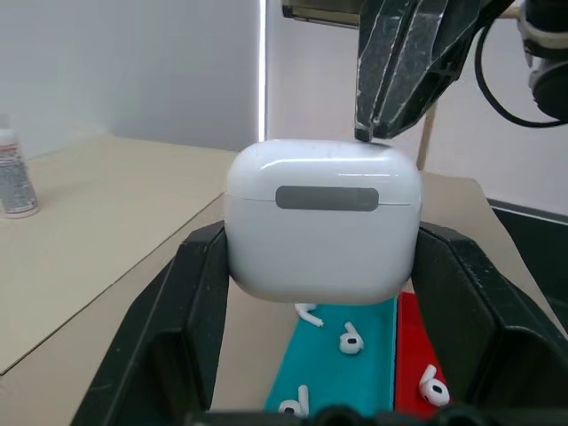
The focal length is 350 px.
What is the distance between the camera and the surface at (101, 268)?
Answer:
340 mm
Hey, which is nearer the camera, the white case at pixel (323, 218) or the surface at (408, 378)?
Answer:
The white case at pixel (323, 218)
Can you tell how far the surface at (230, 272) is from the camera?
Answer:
95 mm
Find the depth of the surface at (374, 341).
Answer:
261 mm
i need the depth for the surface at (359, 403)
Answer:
213 mm
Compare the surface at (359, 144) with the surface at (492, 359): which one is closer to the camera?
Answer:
The surface at (492, 359)
